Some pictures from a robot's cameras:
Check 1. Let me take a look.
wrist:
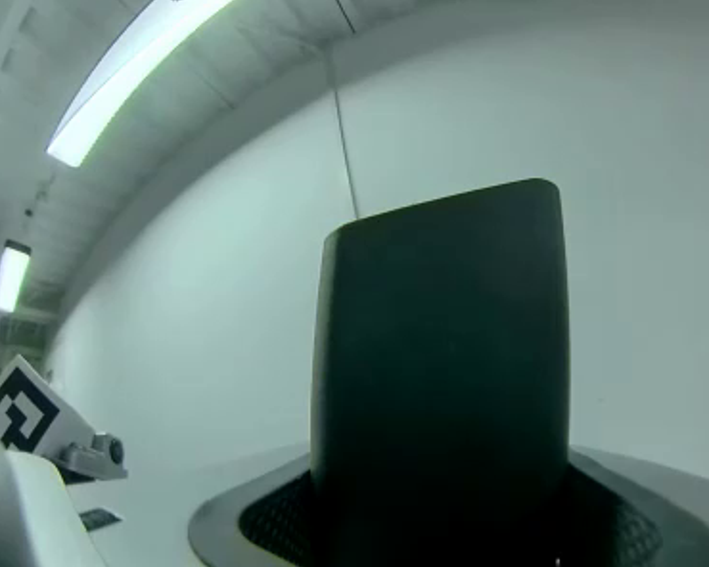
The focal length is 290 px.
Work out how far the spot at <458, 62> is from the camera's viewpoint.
833 mm

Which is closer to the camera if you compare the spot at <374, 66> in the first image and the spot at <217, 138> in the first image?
the spot at <374, 66> in the first image

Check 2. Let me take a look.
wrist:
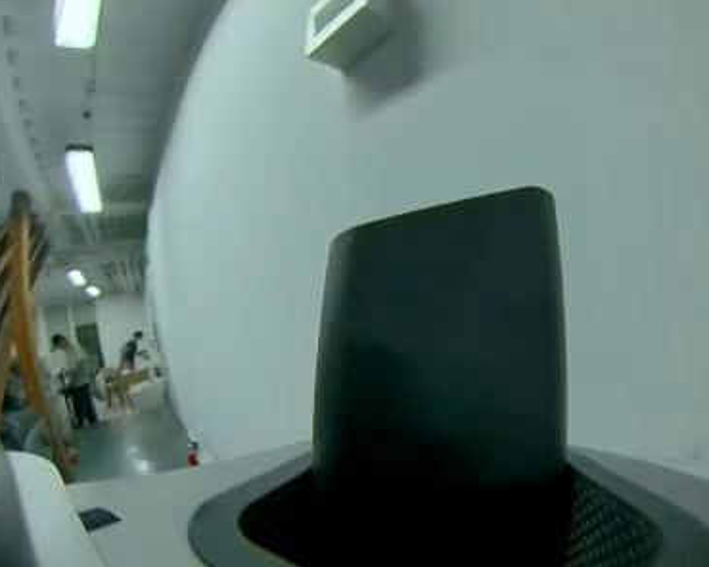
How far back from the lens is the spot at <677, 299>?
90 mm

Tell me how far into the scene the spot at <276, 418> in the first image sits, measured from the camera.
792 mm

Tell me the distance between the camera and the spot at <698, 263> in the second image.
80 mm

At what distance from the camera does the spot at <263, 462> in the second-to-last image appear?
782 mm

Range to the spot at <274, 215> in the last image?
432 mm

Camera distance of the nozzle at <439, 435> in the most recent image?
72 mm

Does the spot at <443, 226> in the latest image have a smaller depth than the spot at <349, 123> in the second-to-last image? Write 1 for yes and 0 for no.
1

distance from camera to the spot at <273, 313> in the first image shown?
889 mm

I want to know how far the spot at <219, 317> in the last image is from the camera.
719 mm

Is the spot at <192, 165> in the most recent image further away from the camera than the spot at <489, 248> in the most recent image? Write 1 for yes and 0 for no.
1

